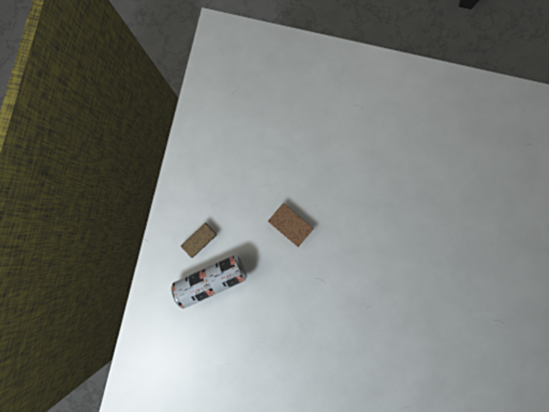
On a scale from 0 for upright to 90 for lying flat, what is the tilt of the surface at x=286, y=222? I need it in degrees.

roughly 90°

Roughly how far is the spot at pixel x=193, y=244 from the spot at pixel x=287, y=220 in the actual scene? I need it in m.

roughly 0.19 m

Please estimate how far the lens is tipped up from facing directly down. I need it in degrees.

roughly 4°

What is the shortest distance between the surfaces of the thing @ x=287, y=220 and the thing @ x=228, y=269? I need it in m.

roughly 0.09 m

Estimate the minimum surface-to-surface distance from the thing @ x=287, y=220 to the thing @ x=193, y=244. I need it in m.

roughly 0.10 m

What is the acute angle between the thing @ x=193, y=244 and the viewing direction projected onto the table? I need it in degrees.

roughly 44°

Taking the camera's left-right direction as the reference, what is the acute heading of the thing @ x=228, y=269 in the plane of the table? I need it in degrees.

roughly 24°

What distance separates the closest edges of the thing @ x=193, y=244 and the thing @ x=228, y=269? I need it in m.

roughly 0.03 m

